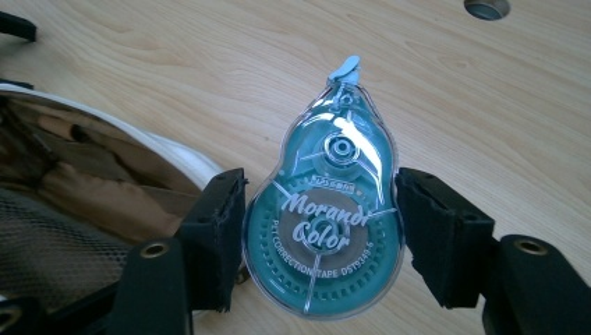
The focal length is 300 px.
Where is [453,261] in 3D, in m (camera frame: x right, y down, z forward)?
(0.037, 0.022, 0.070)

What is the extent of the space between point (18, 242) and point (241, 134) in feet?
0.59

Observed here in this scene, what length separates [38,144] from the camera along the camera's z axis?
0.848ft

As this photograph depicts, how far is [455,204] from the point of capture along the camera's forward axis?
0.07m

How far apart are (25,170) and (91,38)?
183 millimetres

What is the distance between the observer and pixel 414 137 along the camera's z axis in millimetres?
275

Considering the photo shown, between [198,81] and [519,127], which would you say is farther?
[198,81]

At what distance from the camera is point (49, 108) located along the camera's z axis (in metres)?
0.20

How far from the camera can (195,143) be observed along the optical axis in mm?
288

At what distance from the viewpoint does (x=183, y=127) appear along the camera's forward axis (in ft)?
0.97

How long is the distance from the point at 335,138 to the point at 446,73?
272 millimetres

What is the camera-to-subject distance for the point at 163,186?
0.826ft

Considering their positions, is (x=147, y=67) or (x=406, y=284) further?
(x=147, y=67)

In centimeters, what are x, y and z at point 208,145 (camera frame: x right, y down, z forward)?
(-8.1, -2.1, 28.6)

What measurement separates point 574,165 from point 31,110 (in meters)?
0.43

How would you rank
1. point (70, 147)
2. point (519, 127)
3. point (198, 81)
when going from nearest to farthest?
1. point (70, 147)
2. point (519, 127)
3. point (198, 81)

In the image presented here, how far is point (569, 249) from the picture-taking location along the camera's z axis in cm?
22.9

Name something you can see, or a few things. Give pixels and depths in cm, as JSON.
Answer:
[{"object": "teal correction tape dispenser", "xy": [325, 210], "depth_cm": 8.0}]
